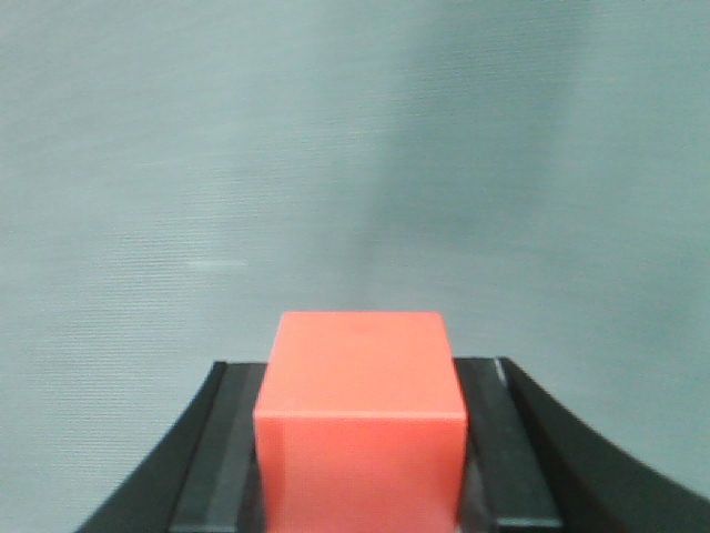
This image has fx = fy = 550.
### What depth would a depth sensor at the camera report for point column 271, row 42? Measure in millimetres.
204 mm

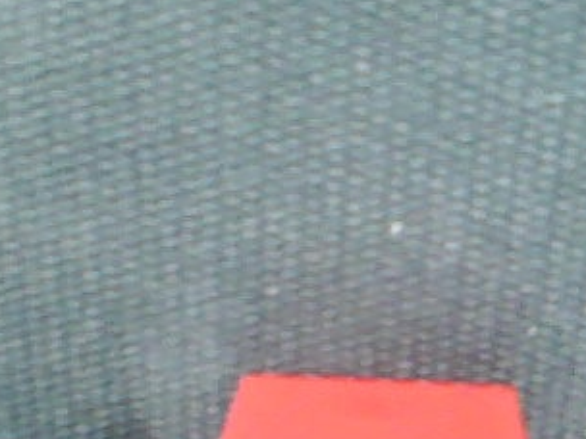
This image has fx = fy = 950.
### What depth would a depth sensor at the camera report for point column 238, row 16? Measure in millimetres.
104 mm

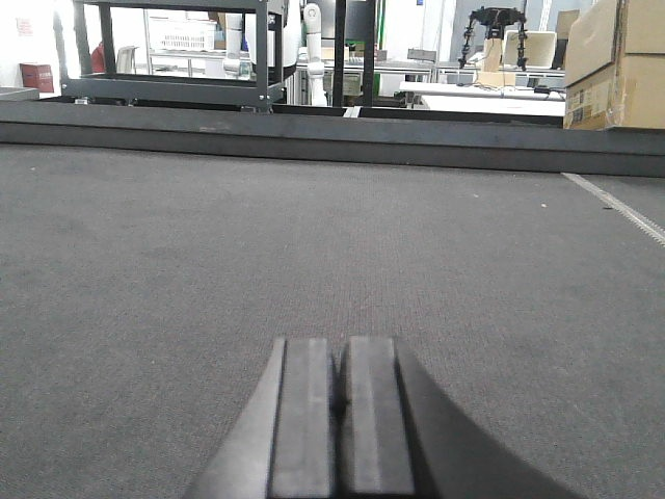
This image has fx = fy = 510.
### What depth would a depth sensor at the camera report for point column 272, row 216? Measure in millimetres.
662 mm

